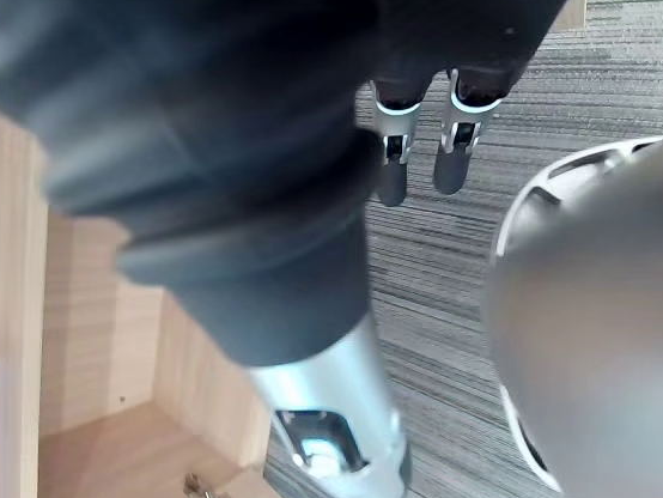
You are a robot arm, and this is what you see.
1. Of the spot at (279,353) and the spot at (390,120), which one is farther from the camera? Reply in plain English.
The spot at (390,120), by depth.
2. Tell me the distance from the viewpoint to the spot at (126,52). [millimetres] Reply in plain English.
It's roughly 48mm from the lens.
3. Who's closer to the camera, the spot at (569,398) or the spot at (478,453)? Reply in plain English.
The closer one is the spot at (569,398).
